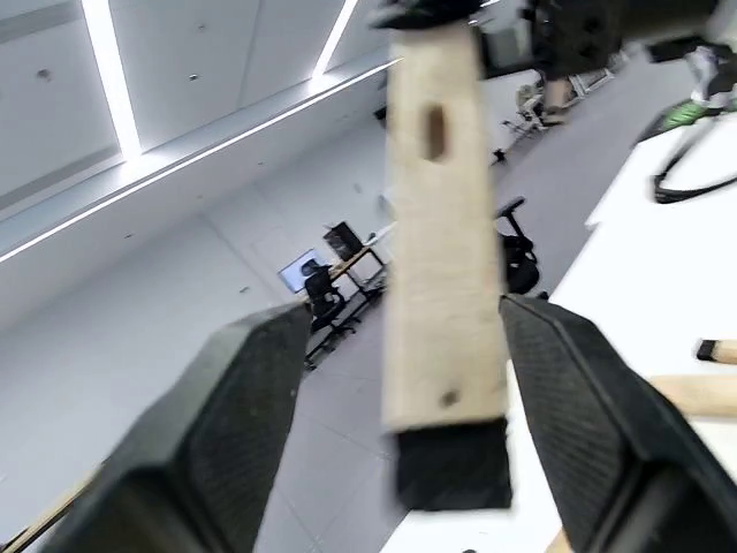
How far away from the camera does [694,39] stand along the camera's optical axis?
0.221 metres

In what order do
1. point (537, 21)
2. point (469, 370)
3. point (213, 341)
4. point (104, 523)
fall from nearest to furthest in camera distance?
1. point (104, 523)
2. point (213, 341)
3. point (469, 370)
4. point (537, 21)

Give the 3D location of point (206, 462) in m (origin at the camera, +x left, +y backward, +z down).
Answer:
(0.028, -0.056, 0.027)

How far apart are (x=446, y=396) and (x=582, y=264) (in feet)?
2.203

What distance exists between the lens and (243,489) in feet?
0.208

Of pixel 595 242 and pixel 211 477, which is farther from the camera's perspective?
pixel 595 242

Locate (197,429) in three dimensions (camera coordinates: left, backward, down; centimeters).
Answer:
(2.9, -5.4, 2.1)

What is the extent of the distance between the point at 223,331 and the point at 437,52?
0.614 feet

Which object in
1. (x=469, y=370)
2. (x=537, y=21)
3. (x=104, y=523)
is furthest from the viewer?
(x=537, y=21)

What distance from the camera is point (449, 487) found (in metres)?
0.099

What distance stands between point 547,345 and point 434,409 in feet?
0.149

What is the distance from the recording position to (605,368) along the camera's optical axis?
60mm

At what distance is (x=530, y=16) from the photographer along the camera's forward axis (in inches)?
8.13

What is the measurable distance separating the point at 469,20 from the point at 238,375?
234 mm

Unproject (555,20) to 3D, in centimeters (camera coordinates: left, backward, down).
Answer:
(-9.7, -19.6, -15.6)

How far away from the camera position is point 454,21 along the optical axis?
19.7cm

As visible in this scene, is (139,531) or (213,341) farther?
(213,341)

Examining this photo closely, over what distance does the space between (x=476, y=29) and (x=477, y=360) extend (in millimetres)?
199

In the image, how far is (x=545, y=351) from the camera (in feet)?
0.238

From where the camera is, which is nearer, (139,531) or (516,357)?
(139,531)

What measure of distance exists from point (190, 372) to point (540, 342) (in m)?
0.069

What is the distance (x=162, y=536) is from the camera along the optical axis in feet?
0.165

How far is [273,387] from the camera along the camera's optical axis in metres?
0.074
